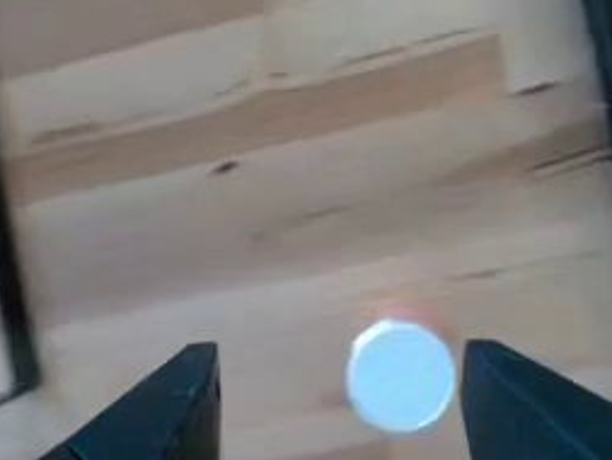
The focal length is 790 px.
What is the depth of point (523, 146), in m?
0.253
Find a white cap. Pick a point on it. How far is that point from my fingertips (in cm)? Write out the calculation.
Where the fingertips would meet: pixel (354, 374), depth ≈ 10.9 cm
White cap: pixel (400, 374), depth ≈ 19.5 cm
Ahead = object depth - fingertip depth = 19.5 - 10.9 = 8.6 cm
Right of the fingertips ≈ 2.0 cm
Down from the fingertips ≈ 1.5 cm
Distance = √(ahead² + right² + down²) = √(8.6² + 2.0² + 1.5²) = 9.0 cm
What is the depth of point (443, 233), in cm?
25.7
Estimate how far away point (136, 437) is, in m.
0.075
